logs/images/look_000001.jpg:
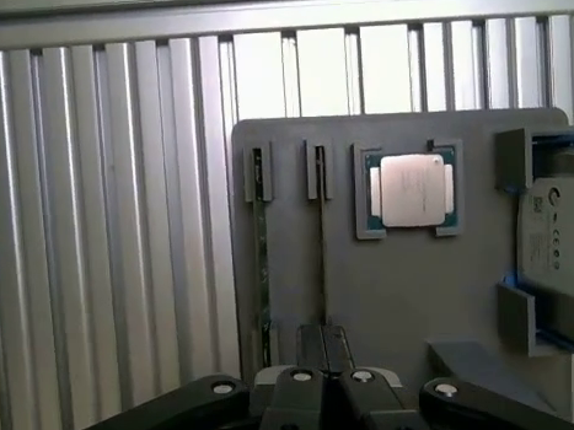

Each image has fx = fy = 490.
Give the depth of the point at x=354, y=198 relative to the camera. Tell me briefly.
It's roughly 29.8 cm from the lens.

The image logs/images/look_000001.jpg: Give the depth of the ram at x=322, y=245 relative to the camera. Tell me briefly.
That's 29.4 cm.

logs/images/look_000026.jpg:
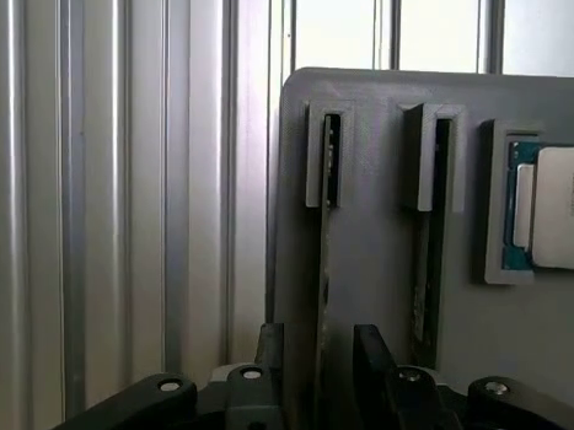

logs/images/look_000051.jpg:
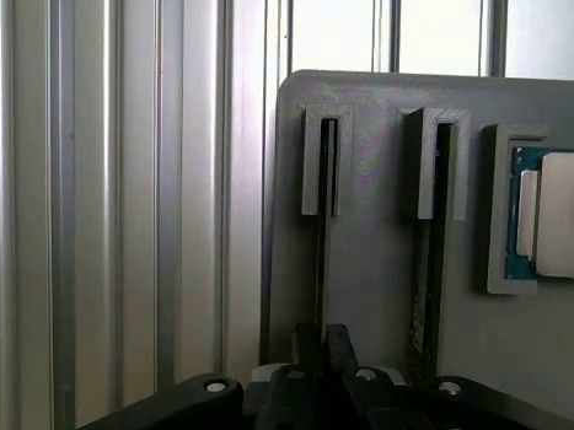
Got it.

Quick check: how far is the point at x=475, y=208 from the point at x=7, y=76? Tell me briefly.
I get 17.8 cm.

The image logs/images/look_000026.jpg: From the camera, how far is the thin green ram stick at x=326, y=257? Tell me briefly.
That's 16.8 cm.

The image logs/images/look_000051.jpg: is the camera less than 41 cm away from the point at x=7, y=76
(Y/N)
Y

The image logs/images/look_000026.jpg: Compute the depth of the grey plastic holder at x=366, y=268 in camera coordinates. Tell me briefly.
The depth is 18.0 cm.

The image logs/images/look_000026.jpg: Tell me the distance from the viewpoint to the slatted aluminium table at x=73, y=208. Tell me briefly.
18.8 cm.

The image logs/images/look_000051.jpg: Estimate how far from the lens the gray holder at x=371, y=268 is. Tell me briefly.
The camera is 17.5 cm from the gray holder at x=371, y=268.

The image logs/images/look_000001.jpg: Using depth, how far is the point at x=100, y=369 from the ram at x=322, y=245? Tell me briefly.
It's about 16.4 cm.

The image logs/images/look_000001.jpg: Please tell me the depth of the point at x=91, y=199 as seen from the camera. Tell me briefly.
Roughly 30.6 cm.

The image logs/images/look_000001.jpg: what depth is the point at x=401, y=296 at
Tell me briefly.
30.2 cm, roughly.

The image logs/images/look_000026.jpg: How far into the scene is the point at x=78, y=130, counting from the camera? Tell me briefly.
18.6 cm or so.

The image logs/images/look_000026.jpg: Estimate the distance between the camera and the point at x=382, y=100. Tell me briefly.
The camera is 17.6 cm from the point at x=382, y=100.

